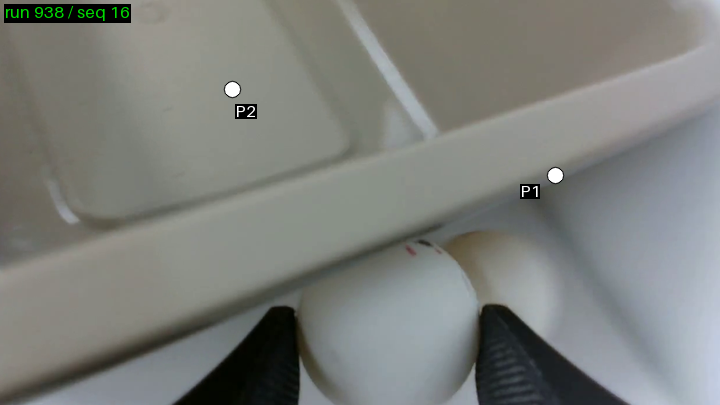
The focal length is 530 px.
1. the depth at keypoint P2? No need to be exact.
192 mm
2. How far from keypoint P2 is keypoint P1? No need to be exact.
135 mm
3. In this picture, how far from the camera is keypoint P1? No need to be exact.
89 mm
